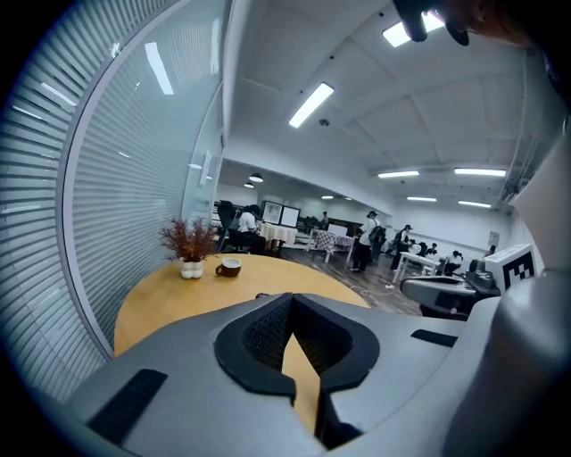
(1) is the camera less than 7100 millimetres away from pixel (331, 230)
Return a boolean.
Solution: True
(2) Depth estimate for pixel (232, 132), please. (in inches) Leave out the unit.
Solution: 110.7
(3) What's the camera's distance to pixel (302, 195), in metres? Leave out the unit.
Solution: 5.516
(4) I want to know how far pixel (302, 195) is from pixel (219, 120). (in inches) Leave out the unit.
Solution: 170.2
